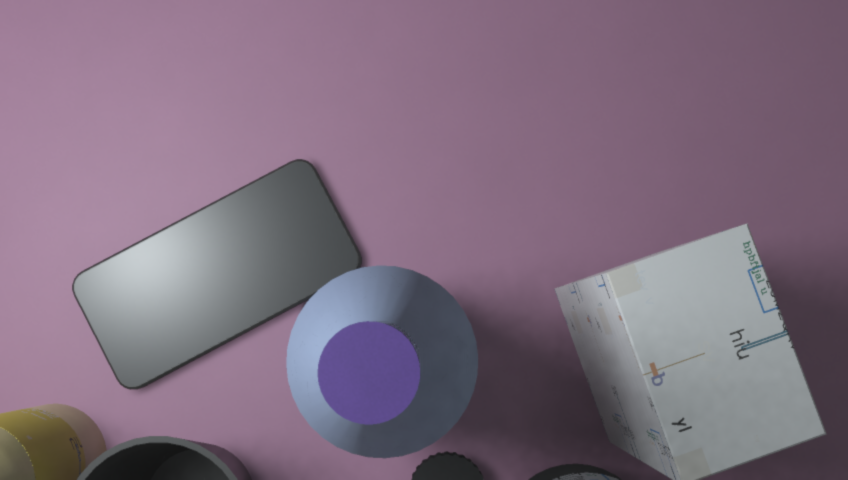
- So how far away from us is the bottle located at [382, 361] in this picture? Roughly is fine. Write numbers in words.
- three hundred twenty-two millimetres
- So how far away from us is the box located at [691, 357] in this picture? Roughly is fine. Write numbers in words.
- four hundred forty-eight millimetres
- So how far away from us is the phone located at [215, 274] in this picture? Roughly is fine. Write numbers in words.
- six hundred seventeen millimetres
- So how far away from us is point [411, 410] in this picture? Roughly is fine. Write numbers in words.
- three hundred ninety-four millimetres
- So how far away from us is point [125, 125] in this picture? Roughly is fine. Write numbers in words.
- six hundred thirty-two millimetres
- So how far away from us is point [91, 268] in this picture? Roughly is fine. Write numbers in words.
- six hundred seventeen millimetres
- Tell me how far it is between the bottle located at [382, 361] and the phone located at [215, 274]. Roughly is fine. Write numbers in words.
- three hundred thirteen millimetres
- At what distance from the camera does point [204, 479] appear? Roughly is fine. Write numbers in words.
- six hundred twelve millimetres
